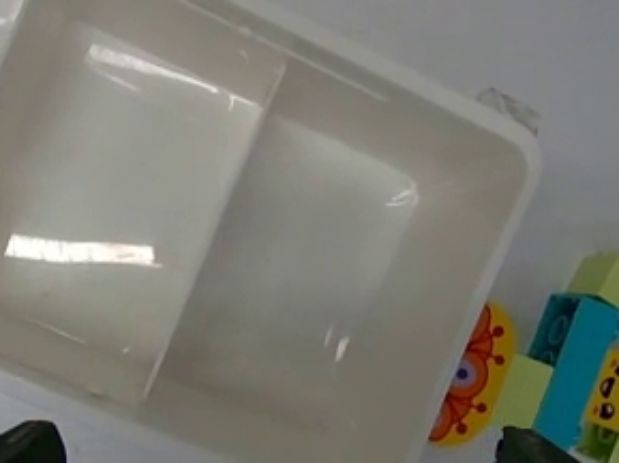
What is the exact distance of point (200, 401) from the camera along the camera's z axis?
0.341m

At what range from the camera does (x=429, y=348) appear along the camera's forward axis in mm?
302

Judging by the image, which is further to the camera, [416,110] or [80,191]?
[80,191]

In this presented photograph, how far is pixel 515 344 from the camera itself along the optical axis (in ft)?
1.123

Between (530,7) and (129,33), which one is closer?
(129,33)

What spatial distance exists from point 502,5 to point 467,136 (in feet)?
0.369

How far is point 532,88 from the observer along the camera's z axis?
0.381 m

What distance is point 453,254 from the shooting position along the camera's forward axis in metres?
0.322

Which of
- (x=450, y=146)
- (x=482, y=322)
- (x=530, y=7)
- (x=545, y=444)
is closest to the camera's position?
(x=545, y=444)

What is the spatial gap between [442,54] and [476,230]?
103 millimetres

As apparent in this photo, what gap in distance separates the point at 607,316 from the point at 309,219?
0.130 m

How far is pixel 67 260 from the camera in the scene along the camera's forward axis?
346 mm

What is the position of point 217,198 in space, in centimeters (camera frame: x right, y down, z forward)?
(-3.9, -1.3, 35.7)

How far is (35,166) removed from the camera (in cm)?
34.5

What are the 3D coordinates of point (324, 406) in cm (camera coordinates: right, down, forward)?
(0.7, 7.6, 36.0)

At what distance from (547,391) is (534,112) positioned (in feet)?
0.402

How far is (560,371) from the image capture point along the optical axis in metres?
0.345

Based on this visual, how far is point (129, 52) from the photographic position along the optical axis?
13.93 inches

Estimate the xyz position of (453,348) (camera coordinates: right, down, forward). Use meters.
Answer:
(0.048, 0.039, 0.277)

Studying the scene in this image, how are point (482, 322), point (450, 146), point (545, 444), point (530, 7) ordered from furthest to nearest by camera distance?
1. point (530, 7)
2. point (482, 322)
3. point (450, 146)
4. point (545, 444)

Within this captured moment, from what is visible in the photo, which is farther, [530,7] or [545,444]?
[530,7]

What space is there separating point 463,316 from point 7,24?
8.49 inches
